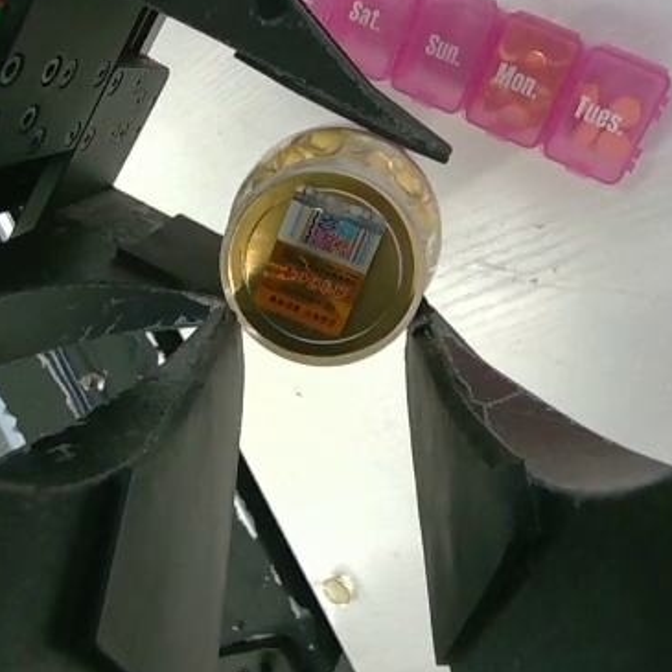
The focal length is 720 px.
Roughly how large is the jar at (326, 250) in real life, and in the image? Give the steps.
Physical size ≈ 5.1 cm
Edges: (278, 354), (380, 139)
Apparent size = sqrt((380 - 278)^2 + (354 - 139)^2) = 238 px
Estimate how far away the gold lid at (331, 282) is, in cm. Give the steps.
Physical size ≈ 3.7 cm
Edges: (274, 185), (373, 351)
Apparent size = sqrt((373 - 274)^2 + (351 - 185)^2) = 193 px
Distance from the camera = focal length * physical size / apparent size = 720 * 3.7 / 193 = 13.8 cm
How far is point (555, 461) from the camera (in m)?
0.07
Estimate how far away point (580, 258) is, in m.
0.26
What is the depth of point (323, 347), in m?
0.14
